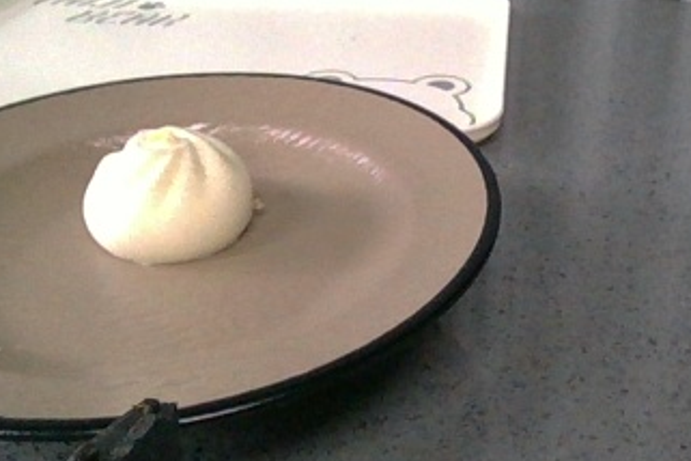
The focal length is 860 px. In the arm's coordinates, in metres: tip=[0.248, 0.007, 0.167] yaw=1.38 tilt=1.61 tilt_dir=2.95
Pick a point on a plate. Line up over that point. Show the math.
Plate: at (356, 227)
Spot straight below the gripper: below the image
Offset right in the image ≈ -0.041 m
Offset up in the image ≈ 0.201 m
Image right, in the arm's axes = (cos(yaw), sin(yaw)) = (cos(1.38), sin(1.38)) = (0.190, 0.982)
Image up, in the arm's axes = (-sin(yaw), cos(yaw)) = (-0.982, 0.190)
Move = offset right · image right + offset up · image up = -0.041 · (0.190, 0.982) + 0.201 · (-0.982, 0.190) = (-0.205, -0.002) m
New position = tip + move = (0.248, 0.007) + (-0.205, -0.002) = (0.043, 0.005) m
Distance to move = √((-0.205)² + (-0.002)²) = 0.205 m
Lined up to begin with (within 0.02 m)? 0.205 ≥ 0.02, so no
